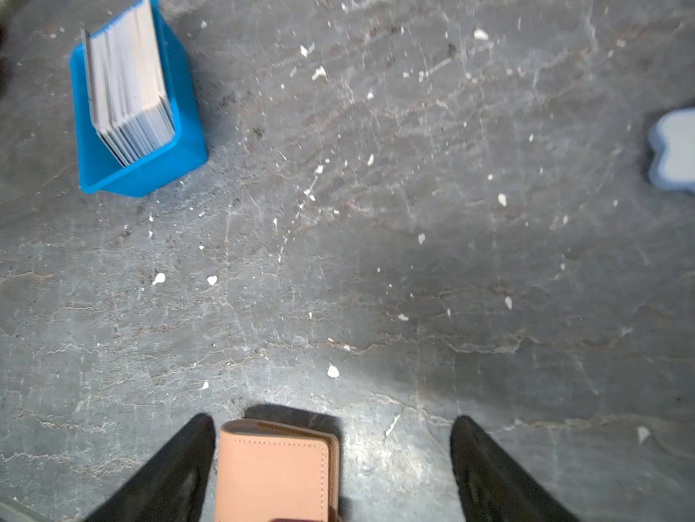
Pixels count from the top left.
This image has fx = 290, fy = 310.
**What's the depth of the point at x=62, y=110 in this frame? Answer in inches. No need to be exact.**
It's 12 in away.

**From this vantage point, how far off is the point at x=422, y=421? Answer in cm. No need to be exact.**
Somewhere near 17 cm.

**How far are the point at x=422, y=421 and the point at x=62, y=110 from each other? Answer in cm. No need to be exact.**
That's roughly 44 cm.

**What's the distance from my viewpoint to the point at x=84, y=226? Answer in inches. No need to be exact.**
Depth: 10 in.

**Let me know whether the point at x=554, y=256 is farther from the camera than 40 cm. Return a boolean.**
false

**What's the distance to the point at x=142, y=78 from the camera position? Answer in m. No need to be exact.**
Close to 0.20 m.

